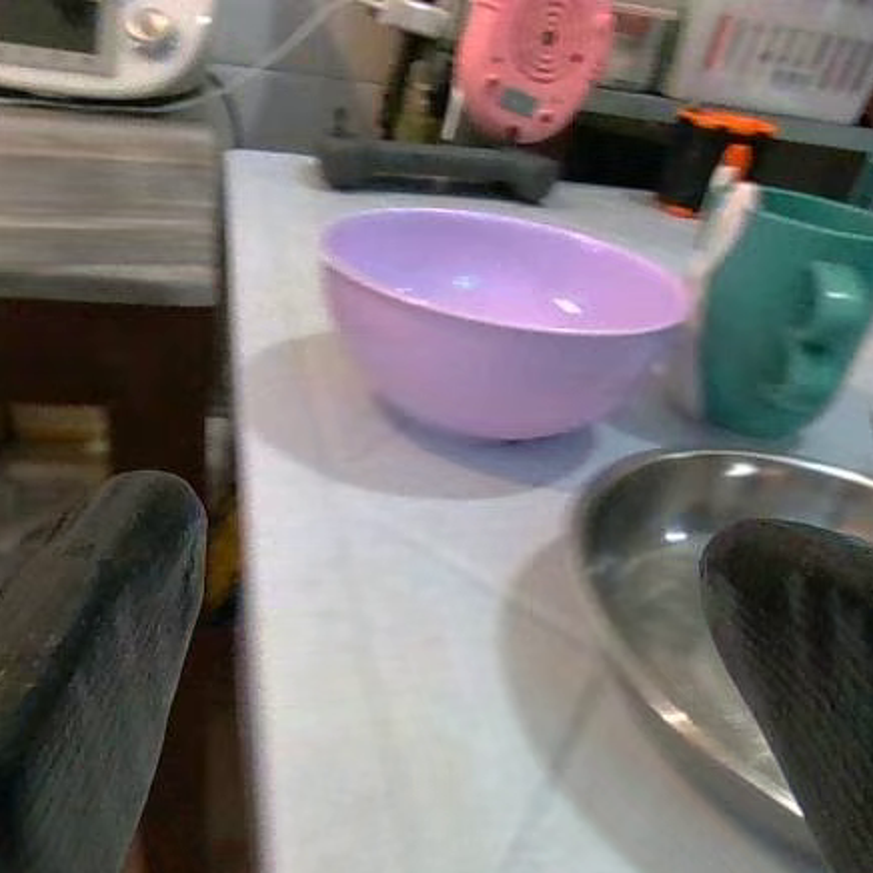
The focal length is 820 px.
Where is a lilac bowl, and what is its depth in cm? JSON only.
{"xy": [505, 329], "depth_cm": 25.1}
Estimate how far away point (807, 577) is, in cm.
8.3
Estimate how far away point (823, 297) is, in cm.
28.6
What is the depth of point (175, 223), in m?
0.491
